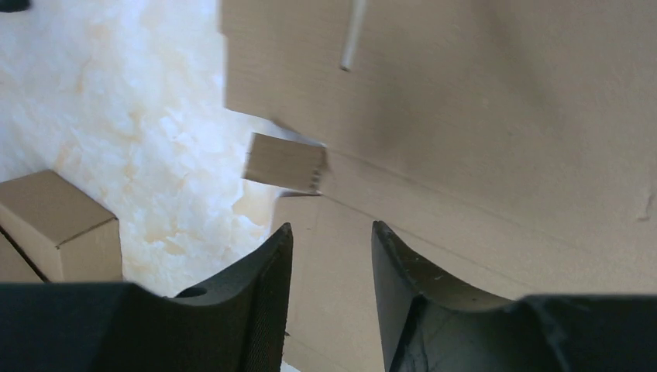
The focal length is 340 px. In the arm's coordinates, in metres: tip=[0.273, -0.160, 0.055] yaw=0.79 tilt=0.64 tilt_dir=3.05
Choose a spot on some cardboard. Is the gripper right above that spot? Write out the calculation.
Cardboard: at (60, 226)
Where the gripper would land: (366, 195)
Offset right in the picture ≈ -0.258 m
Offset up in the picture ≈ -0.065 m
Picture right, in the arm's axes = (cos(yaw), sin(yaw)) = (cos(0.79), sin(0.79)) = (0.704, 0.710)
Picture up, in the arm's axes = (-sin(yaw), cos(yaw)) = (-0.710, 0.704)
Move = offset right · picture right + offset up · picture up = -0.258 · (0.704, 0.710) + (-0.065) · (-0.710, 0.704) = (-0.135, -0.229) m
Target = tip + move = (0.273, -0.160) + (-0.135, -0.229) = (0.138, -0.389) m
Length of the move = √((-0.135)² + (-0.229)²) = 0.266 m
Lined up (within 0.02 m)? 0.266 ≥ 0.02, so no
